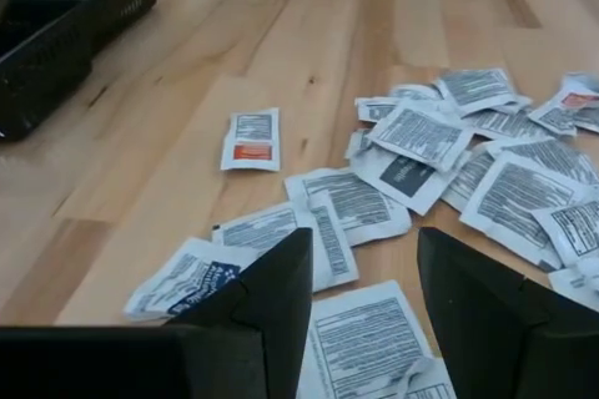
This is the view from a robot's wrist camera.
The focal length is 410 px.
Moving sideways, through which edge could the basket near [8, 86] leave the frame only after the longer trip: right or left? Right
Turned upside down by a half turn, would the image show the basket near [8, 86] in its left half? No
